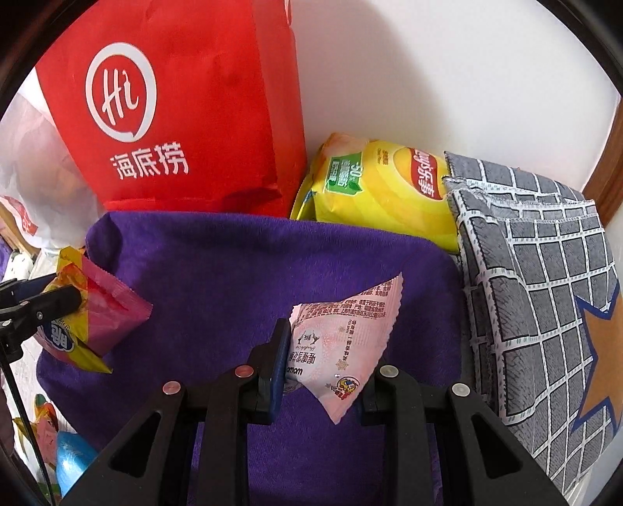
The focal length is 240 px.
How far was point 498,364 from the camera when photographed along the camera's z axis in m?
0.093

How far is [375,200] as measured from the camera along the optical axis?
17.3 centimetres

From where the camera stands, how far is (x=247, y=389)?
7.1cm

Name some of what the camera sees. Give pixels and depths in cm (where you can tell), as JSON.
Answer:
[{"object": "folded grey checked cloth", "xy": [537, 280]}, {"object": "small pale-pink packet", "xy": [343, 350], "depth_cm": 8.0}, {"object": "yellow chip bag", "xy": [382, 187], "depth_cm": 17.5}]

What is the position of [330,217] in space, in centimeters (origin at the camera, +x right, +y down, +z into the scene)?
(1.1, -3.5, 17.7)

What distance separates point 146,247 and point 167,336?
0.100m

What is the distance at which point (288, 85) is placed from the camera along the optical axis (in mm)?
138

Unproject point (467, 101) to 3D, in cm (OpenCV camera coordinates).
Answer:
(15.8, -17.1, 16.9)

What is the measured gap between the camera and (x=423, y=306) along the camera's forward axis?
142 millimetres

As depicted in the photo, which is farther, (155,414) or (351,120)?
(351,120)

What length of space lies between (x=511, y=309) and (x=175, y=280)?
244 millimetres

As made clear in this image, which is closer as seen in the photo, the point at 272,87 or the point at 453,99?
the point at 272,87

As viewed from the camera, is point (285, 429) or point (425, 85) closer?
point (285, 429)

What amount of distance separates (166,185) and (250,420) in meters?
0.178

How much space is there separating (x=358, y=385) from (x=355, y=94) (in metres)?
0.241

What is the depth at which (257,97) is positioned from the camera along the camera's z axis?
10.0 cm

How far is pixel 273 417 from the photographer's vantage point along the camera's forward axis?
6.6 centimetres

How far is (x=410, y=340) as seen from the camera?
0.136 metres
